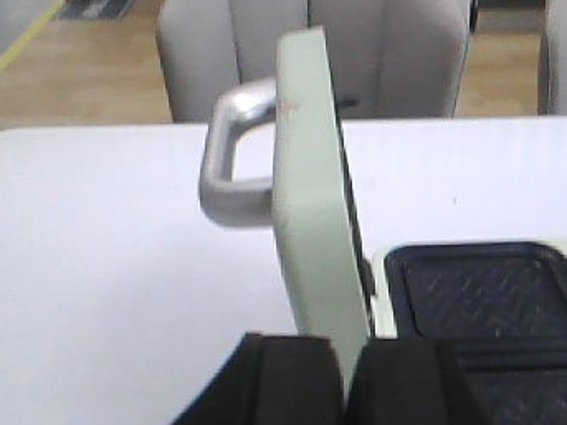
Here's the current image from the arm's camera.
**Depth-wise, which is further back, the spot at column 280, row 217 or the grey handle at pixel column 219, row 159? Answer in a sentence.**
Comparing the grey handle at pixel column 219, row 159 and the spot at column 280, row 217, the more distant object is the grey handle at pixel column 219, row 159.

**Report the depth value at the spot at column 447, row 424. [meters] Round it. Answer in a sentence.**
From where the picture was taken, the spot at column 447, row 424 is about 0.09 m away.

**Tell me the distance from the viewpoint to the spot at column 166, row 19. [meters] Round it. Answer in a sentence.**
Seen from the camera, the spot at column 166, row 19 lies at a depth of 1.27 m.

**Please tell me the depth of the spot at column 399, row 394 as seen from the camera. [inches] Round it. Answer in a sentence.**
Along the camera's viewing axis, the spot at column 399, row 394 is 4 in out.

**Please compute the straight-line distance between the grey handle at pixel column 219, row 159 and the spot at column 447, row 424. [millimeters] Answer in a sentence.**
The Euclidean distance from the grey handle at pixel column 219, row 159 to the spot at column 447, row 424 measures 316 mm.

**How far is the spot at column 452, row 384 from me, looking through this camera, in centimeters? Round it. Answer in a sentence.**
The z-distance from the camera to the spot at column 452, row 384 is 10 cm.

